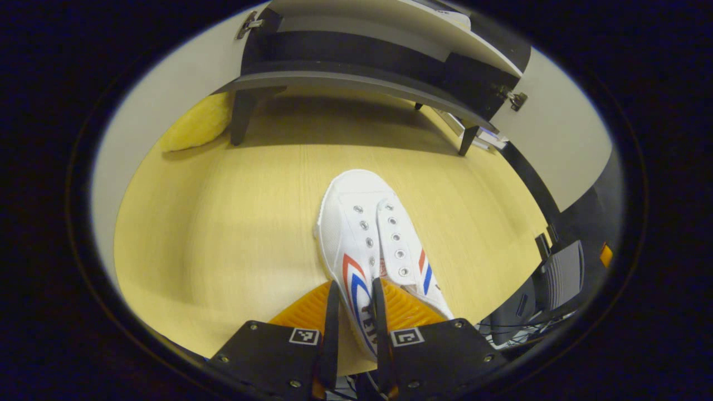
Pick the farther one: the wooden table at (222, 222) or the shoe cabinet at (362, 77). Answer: shoe cabinet
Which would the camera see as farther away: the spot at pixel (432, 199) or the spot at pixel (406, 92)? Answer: spot at pixel (432, 199)
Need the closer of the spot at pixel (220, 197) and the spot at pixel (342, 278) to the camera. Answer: spot at pixel (342, 278)
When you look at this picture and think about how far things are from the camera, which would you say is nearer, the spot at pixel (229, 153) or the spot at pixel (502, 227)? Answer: spot at pixel (229, 153)
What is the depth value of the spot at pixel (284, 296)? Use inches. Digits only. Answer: 5.3
